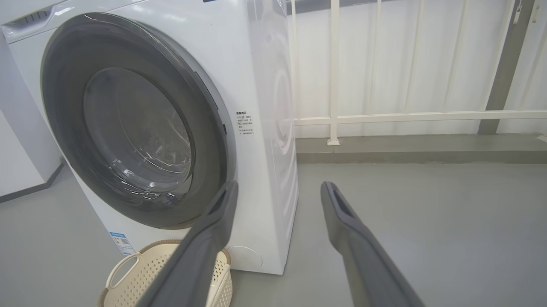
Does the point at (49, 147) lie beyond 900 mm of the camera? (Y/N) Y
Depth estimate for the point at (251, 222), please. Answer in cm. approx. 49.9 cm
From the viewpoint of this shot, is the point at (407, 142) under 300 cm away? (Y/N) Y
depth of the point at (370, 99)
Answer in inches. approx. 41.3 in
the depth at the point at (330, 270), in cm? approx. 58.0 cm
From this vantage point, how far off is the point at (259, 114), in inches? approx. 15.2 in
